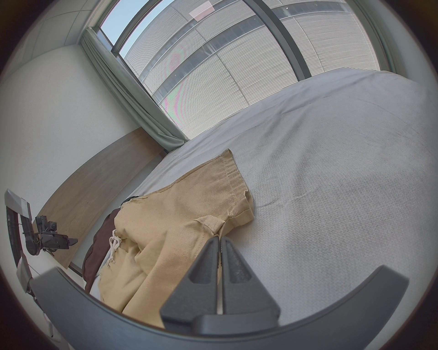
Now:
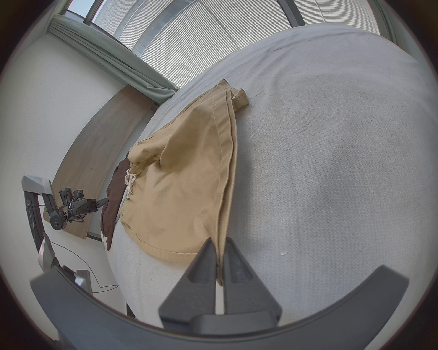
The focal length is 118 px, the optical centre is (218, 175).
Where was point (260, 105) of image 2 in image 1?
[273, 234]
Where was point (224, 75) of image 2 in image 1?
[230, 140]
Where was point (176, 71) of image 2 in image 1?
[188, 123]
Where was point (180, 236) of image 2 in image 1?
out of view
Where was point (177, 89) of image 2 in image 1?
[186, 141]
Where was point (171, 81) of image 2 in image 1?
[182, 131]
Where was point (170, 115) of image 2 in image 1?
[170, 174]
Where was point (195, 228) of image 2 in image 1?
out of view
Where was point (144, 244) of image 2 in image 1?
out of view
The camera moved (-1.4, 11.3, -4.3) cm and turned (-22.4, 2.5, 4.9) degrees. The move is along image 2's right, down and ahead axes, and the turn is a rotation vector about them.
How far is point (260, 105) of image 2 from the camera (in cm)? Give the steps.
Same point in image 1: (273, 234)
Lens distortion: too large to triangulate
Depth by eye ~ 15.4 cm
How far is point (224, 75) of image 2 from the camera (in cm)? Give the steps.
Same point in image 1: (230, 140)
Lens distortion: too large to triangulate
Depth by eye ~ 35.8 cm
